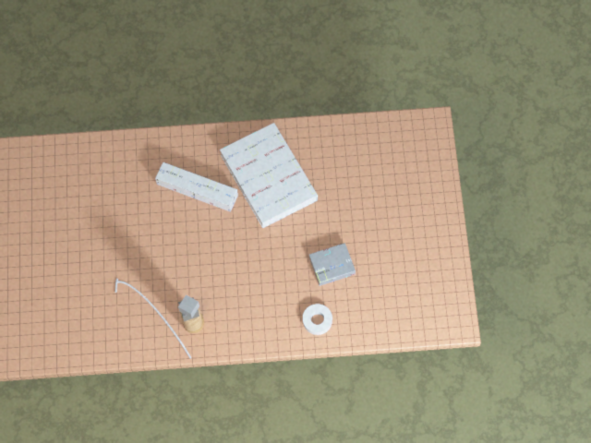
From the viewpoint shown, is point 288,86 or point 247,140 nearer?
point 247,140

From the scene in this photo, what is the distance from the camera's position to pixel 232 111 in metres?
4.32

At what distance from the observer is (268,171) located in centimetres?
325.2

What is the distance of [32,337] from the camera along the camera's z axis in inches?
123.55

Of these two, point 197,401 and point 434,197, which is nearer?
point 434,197

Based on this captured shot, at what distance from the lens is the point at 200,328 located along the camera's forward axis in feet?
10.26

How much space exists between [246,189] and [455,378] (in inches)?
43.03

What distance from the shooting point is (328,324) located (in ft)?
10.25

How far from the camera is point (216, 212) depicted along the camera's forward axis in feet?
10.66

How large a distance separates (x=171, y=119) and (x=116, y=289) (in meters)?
1.23

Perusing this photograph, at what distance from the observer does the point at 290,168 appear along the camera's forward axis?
10.677 feet

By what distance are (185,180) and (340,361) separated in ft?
3.29

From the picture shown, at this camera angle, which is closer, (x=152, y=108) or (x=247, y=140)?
(x=247, y=140)

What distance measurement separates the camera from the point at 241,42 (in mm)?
4407

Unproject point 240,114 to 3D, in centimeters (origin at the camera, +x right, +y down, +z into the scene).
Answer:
(-17.4, -33.7, 431.1)

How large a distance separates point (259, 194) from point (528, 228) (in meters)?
1.23

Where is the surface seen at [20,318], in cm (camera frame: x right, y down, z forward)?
(-63.6, 22.5, 315.5)
